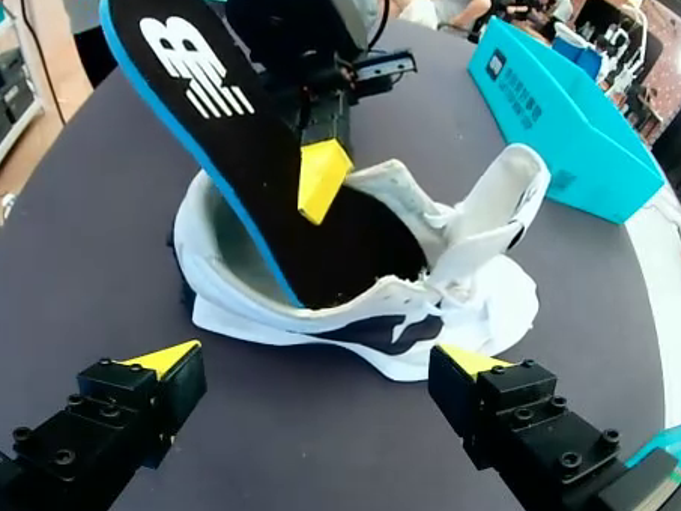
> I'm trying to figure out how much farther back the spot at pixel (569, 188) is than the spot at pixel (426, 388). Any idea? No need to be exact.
0.14 m
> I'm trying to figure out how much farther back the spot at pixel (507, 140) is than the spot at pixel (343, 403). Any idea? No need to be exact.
0.22 m
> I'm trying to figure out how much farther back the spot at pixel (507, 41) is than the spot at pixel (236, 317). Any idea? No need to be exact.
0.20 m
